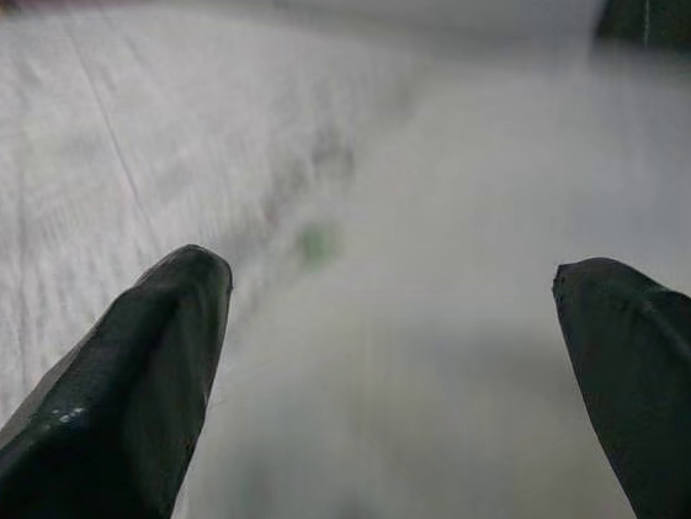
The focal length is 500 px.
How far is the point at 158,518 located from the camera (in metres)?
0.07

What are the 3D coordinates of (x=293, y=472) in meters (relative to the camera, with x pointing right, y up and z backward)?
(-0.018, -0.074, -0.175)

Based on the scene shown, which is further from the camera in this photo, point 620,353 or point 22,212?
point 22,212

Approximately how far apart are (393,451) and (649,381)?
0.333 ft

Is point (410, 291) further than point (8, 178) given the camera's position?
No

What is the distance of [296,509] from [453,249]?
113 millimetres

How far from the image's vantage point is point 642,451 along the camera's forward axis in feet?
0.24

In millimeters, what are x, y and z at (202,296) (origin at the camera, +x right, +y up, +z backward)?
(-24, -6, -85)

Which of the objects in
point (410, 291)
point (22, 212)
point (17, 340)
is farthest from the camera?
point (22, 212)

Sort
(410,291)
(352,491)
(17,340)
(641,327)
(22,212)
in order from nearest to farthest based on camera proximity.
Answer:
1. (641,327)
2. (352,491)
3. (410,291)
4. (17,340)
5. (22,212)

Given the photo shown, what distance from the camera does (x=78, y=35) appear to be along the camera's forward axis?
0.97 metres

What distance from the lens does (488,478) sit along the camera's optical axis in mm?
138

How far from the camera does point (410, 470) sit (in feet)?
0.51

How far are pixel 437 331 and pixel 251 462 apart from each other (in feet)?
0.27

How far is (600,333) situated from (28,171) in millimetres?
568

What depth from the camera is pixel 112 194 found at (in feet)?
1.61

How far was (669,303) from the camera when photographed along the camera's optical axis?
7.3cm

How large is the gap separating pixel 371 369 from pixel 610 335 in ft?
0.33

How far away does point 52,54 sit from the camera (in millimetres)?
851

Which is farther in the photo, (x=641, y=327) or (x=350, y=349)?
(x=350, y=349)

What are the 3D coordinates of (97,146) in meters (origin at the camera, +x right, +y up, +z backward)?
(-0.284, 0.130, -0.577)

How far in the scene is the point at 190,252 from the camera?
0.10m

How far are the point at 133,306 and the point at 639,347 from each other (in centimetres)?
7.4
